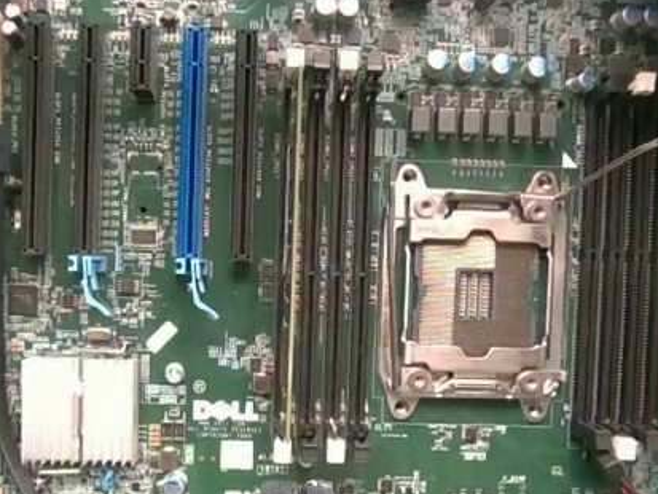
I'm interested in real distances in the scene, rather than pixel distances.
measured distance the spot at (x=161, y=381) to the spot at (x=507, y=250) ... 15 cm.
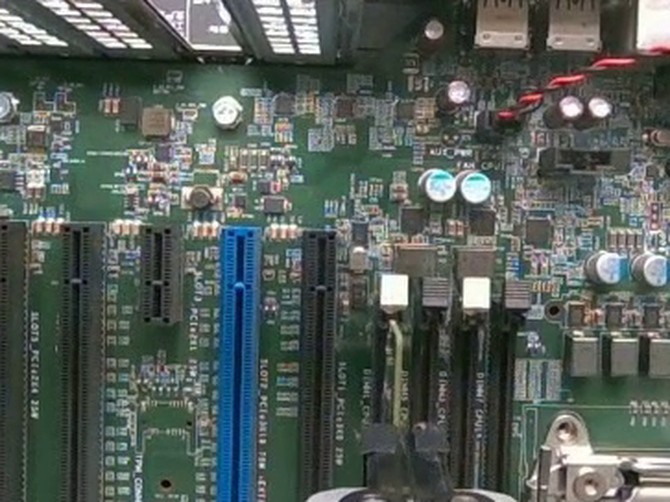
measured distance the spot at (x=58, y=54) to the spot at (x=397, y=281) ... 11 cm.
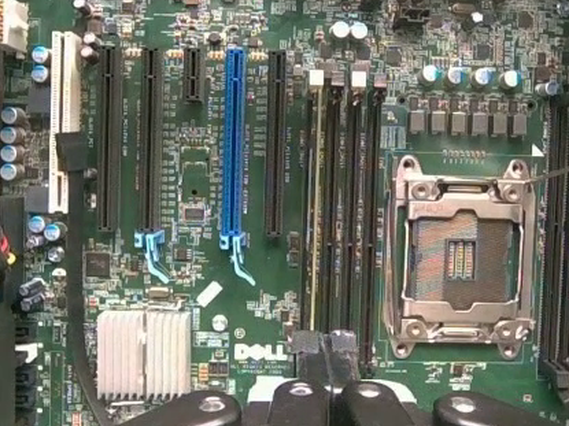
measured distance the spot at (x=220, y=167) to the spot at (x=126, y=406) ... 13 cm.
